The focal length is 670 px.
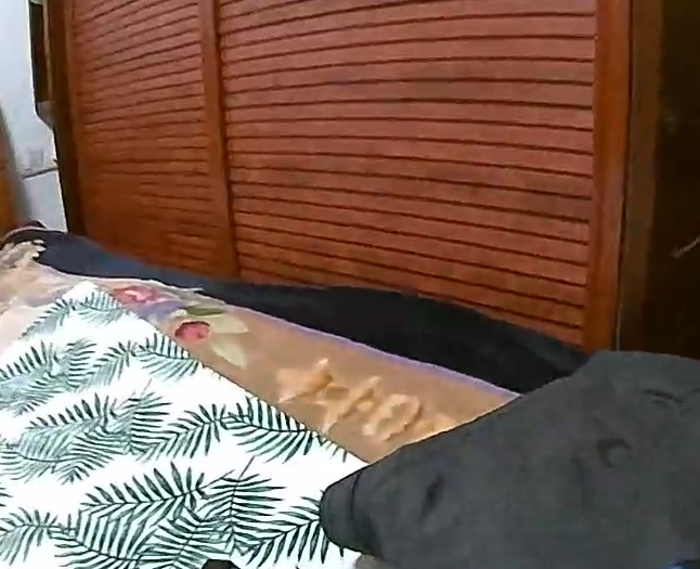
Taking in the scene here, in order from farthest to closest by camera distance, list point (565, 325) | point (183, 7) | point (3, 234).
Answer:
point (3, 234), point (183, 7), point (565, 325)

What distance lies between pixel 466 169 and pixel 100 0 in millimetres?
972

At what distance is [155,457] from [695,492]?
1.531ft

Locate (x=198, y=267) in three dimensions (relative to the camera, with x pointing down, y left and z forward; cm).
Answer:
(-3.7, 27.2, 118.4)

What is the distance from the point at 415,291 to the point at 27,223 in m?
1.35

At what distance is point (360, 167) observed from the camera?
2.753 ft

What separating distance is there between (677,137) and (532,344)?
27.1cm

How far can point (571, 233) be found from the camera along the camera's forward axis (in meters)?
0.65

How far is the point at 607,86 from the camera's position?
22.50 inches

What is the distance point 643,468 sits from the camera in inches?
15.54

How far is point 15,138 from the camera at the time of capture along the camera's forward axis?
170.9 cm

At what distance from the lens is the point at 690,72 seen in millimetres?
623

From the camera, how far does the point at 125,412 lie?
67.5 centimetres

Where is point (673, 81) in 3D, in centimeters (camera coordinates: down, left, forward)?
(-21.6, -31.1, 59.3)

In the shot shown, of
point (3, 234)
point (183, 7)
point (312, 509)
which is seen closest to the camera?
point (312, 509)

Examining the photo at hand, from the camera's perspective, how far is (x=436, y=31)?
70.0cm

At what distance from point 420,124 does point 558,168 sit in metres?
0.18

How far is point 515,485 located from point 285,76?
0.68 m

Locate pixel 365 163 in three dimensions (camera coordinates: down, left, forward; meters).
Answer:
(-0.152, -0.017, 0.830)

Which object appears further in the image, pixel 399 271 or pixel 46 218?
pixel 46 218

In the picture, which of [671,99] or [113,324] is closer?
[671,99]

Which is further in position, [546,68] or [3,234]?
[3,234]

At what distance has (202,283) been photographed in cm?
104.1
